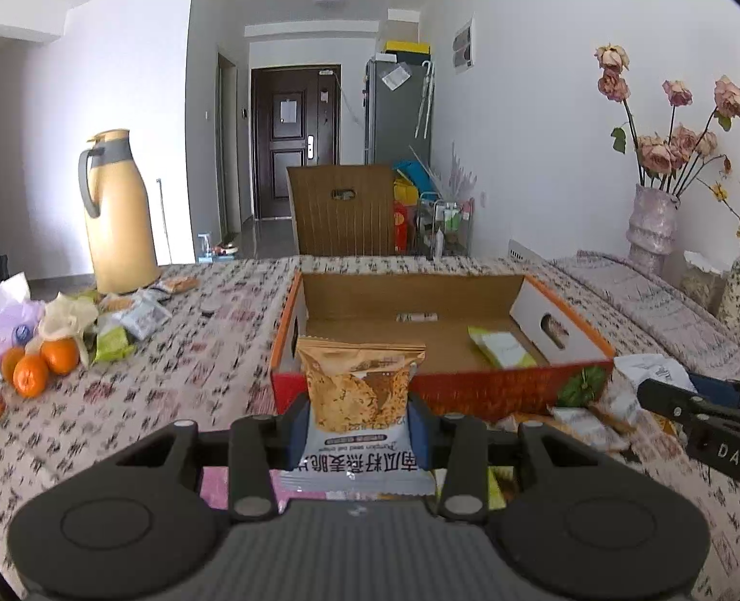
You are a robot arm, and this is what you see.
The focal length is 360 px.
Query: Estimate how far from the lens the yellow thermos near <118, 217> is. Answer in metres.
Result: 0.521 m
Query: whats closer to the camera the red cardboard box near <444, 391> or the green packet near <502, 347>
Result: the red cardboard box
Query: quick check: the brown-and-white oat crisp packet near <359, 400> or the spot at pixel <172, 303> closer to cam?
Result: the brown-and-white oat crisp packet near <359, 400>
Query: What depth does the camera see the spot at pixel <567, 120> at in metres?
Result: 1.095 m
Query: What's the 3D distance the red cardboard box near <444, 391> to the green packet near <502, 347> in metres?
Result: 0.153 m
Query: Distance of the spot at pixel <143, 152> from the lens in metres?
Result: 2.227 m
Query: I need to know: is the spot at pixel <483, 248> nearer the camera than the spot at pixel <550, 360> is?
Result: no
